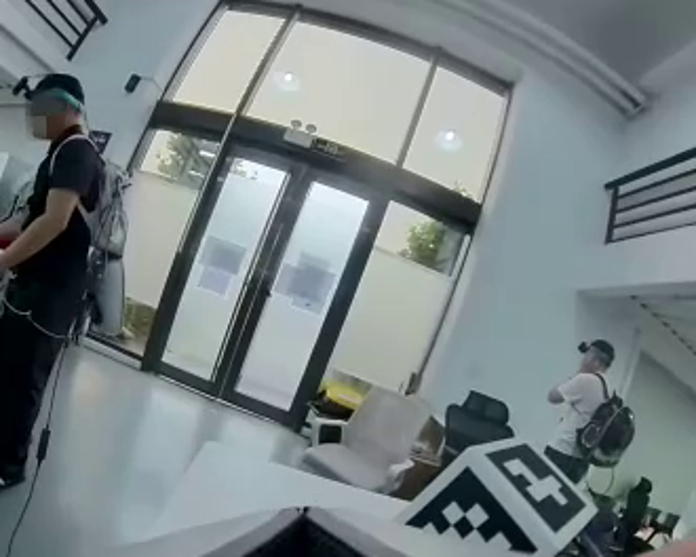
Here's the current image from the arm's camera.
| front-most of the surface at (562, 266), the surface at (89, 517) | The surface at (89, 517). |
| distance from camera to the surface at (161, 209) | 2.99 m. |
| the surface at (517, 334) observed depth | 2.91 m. |
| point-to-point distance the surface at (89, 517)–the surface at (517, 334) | 3.46 m. |
